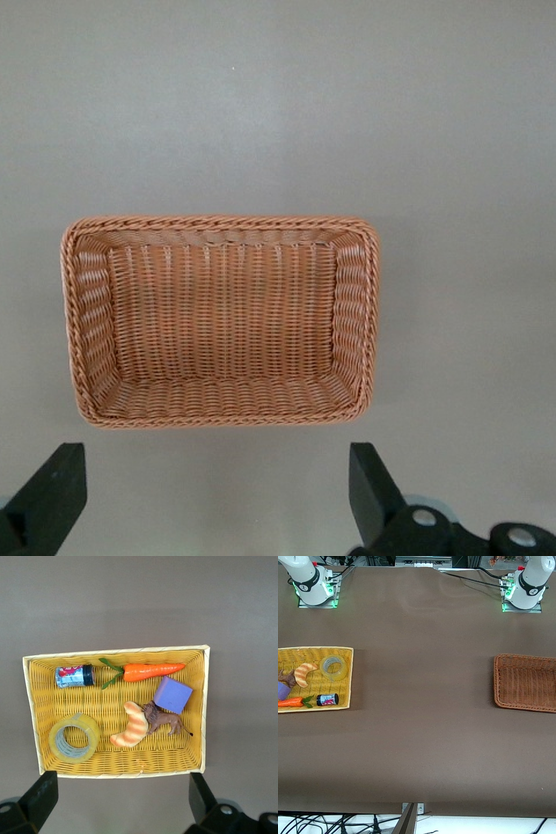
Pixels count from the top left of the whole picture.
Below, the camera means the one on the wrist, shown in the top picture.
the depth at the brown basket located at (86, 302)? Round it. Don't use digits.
Forty-nine centimetres
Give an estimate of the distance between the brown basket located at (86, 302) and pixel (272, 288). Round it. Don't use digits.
Twenty-two centimetres
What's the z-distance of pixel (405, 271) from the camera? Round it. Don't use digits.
Fifty-seven centimetres
